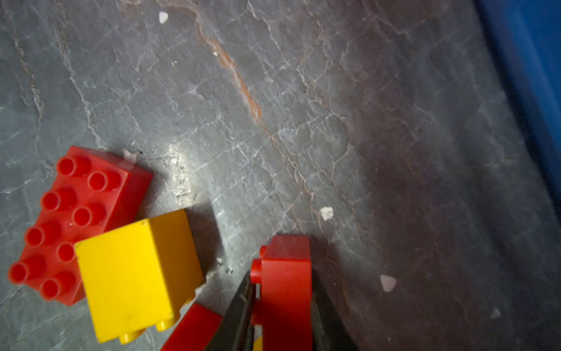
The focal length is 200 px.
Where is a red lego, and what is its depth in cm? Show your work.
Pixel: (281, 269)
Edge pixels: (260, 293), (311, 293)
Span in pixels = 311 - 260 = 51 px
Actual span ≈ 2.0 cm
Distance = focal length * actual span / span in pixels = 200 * 2.0 / 51 = 7.8 cm
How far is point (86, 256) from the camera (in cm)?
8.0
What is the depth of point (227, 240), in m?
0.11
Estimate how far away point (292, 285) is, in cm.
7.6
